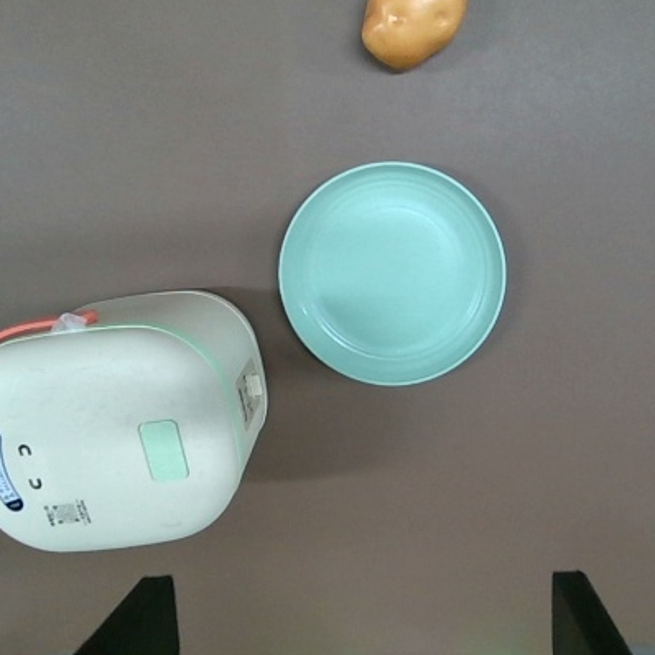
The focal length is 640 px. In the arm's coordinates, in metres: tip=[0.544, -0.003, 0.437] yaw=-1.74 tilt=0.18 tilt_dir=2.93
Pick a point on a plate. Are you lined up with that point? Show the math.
Plate: at (394, 257)
Where the gripper would land: (403, 259)
Gap right in the image ≈ -0.009 m
Gap up in the image ≈ 0.001 m
Image right, in the arm's axes = (cos(yaw), sin(yaw)) = (cos(-1.74), sin(-1.74)) = (-0.168, -0.986)
Image up, in the arm's axes = (-sin(yaw), cos(yaw)) = (0.986, -0.168)
Move = gap right × image right + gap up × image up = -0.009 × (-0.168, -0.986) + 0.001 × (0.986, -0.168) = (0.002, 0.009) m
Target = tip + move = (0.544, -0.003) + (0.002, 0.009) = (0.546, 0.006) m
Distance to move = √(0.002² + 0.009²) = 0.009 m
Lined up (within 0.02 m)? 0.009 < 0.02, so yes
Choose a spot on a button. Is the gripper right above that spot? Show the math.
Button: at (160, 436)
Where the gripper would land: (403, 259)
Gap right in the image ≈ -0.163 m
Gap up in the image ≈ -0.085 m
Image right, in the arm's axes = (cos(yaw), sin(yaw)) = (cos(-1.74), sin(-1.74)) = (-0.168, -0.986)
Image up, in the arm's axes = (-sin(yaw), cos(yaw)) = (0.986, -0.168)
Move = gap right × image right + gap up × image up = -0.163 × (-0.168, -0.986) + (-0.085) × (0.986, -0.168) = (-0.056, 0.175) m
Target = tip + move = (0.544, -0.003) + (-0.056, 0.175) = (0.488, 0.172) m
Distance to move = √((-0.056)² + 0.175²) = 0.184 m
Lined up (within 0.02 m)? 0.184 ≥ 0.02, so no
